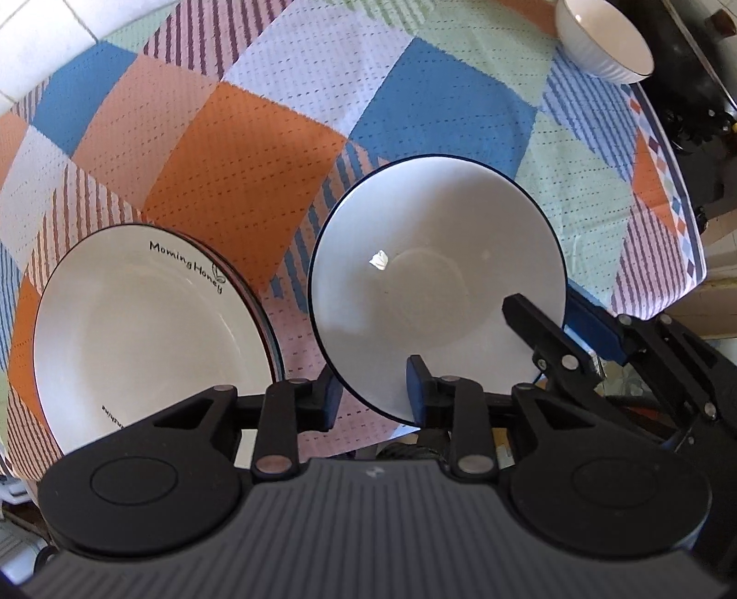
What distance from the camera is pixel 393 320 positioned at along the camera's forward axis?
16.6 centimetres

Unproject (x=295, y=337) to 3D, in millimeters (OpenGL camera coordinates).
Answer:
(-51, -33, -221)

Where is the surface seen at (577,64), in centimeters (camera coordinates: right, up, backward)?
(20.6, 22.3, -24.5)

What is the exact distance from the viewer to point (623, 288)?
243 mm

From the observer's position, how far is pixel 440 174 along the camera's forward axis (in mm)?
146

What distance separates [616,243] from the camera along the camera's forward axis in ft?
0.805

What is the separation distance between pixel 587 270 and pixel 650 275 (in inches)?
3.54

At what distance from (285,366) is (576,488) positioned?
0.198 metres

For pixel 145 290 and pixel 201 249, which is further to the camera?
pixel 145 290

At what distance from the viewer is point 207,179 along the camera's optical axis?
8.68 inches

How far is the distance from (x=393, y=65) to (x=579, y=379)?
0.837ft

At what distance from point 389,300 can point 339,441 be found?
11.7 centimetres

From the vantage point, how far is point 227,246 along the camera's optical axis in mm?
220

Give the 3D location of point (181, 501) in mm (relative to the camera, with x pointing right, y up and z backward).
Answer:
(-33, -37, -44)

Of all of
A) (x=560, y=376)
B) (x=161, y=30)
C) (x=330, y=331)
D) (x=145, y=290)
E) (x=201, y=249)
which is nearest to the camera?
(x=560, y=376)

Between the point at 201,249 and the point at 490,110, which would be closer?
the point at 201,249

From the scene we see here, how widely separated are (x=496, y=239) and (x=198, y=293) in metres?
0.169

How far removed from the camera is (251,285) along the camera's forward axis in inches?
8.66

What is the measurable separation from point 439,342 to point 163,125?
0.861 ft

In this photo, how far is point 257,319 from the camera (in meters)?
0.171

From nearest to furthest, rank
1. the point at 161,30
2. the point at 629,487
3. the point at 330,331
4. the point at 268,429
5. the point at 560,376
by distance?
the point at 629,487 < the point at 268,429 < the point at 560,376 < the point at 330,331 < the point at 161,30

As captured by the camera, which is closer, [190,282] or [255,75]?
[190,282]

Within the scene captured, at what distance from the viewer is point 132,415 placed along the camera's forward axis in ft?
0.612
